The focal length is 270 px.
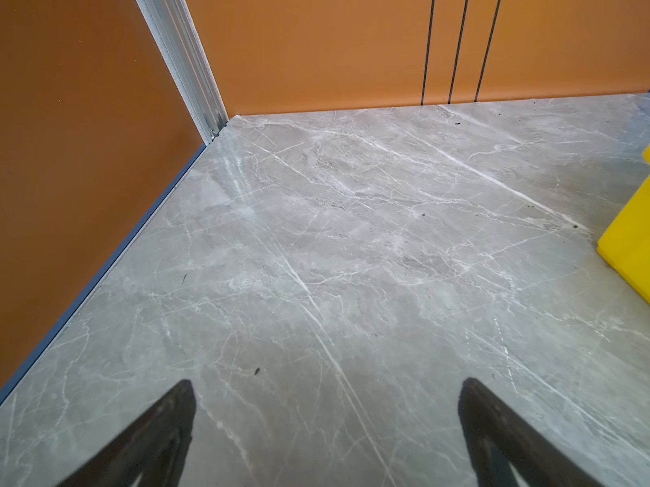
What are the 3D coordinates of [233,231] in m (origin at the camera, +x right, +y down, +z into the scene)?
(-0.086, -0.011, 0.259)

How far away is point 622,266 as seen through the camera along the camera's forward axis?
6.74 inches

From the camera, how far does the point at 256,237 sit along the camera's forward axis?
248 mm

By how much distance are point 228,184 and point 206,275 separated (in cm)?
12.0

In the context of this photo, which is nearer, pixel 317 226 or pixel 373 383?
pixel 373 383

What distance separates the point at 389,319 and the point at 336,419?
0.064m

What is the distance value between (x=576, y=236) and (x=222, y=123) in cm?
47.3

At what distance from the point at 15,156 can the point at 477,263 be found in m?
0.381

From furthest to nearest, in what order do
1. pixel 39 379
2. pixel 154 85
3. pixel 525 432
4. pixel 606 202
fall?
pixel 154 85, pixel 606 202, pixel 39 379, pixel 525 432

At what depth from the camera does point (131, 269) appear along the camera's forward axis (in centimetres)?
24.6

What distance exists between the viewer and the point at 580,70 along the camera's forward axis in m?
0.338

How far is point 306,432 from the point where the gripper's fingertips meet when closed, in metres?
0.071

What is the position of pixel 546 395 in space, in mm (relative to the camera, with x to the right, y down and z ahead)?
(116, 74, 142)

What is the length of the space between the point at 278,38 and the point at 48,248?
13.62 inches

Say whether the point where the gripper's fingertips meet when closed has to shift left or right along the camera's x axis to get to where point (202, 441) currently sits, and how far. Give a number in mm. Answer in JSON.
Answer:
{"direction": "left", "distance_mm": 68}

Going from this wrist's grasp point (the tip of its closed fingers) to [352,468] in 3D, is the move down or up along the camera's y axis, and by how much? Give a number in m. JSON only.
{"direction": "down", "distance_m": 0.054}

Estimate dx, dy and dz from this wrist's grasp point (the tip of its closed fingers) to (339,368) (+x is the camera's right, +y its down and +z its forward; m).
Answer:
(0.008, 0.021, 0.072)

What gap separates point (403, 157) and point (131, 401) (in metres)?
0.300

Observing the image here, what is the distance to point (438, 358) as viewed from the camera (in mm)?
162

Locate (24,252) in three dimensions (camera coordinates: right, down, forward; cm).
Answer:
(-26.0, 0.7, 24.3)

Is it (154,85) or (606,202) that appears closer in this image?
(606,202)

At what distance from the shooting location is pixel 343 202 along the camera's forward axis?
26.4 centimetres

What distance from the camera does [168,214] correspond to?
0.290 meters

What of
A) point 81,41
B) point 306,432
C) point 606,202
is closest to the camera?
point 306,432

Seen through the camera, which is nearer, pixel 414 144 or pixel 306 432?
pixel 306 432

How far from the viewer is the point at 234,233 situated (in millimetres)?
257

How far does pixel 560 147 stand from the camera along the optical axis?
269mm
